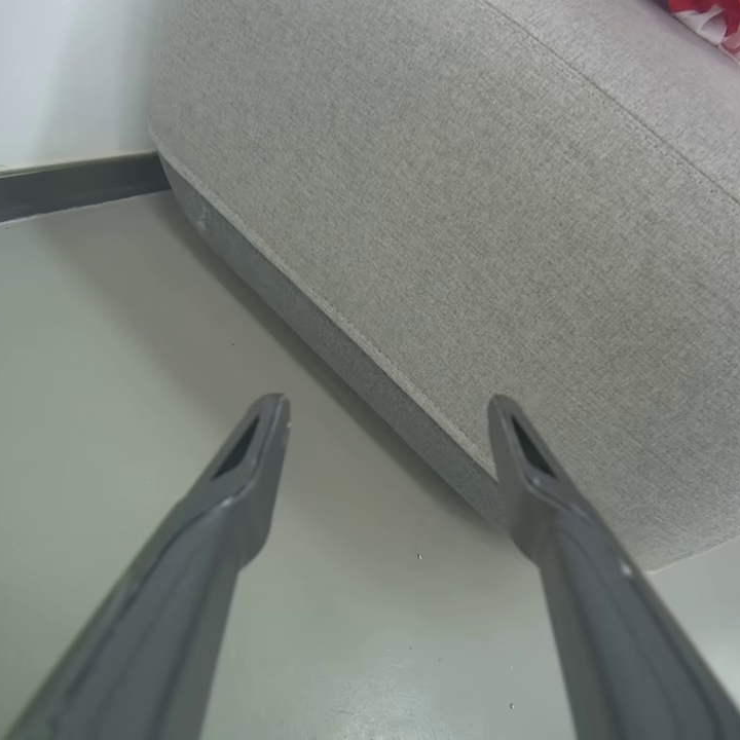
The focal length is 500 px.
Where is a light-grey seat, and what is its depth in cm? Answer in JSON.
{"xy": [534, 207], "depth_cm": 26.8}
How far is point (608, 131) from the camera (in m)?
0.250
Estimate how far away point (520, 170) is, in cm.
26.6
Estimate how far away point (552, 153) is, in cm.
25.9
